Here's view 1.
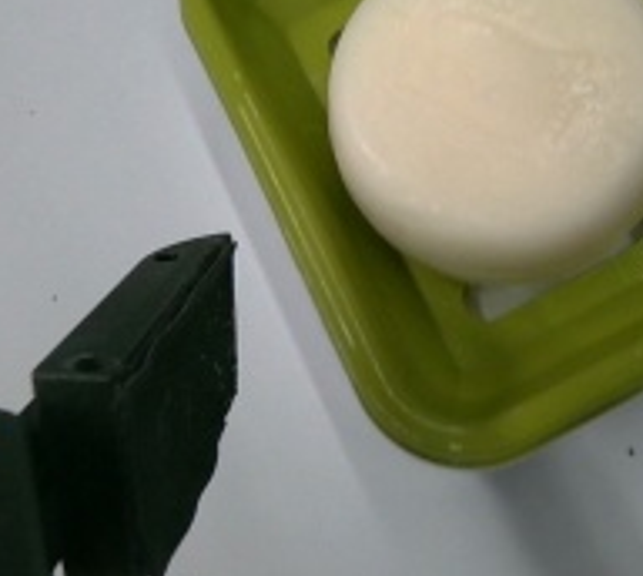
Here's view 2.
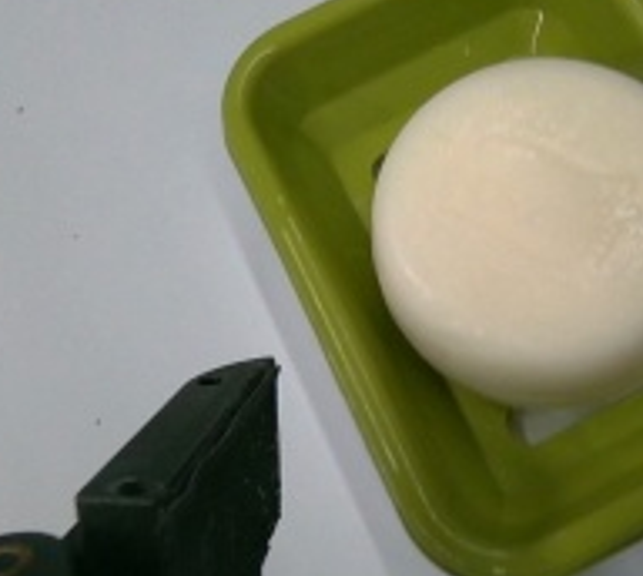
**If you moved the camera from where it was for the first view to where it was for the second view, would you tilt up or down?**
up

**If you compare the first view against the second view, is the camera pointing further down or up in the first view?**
down

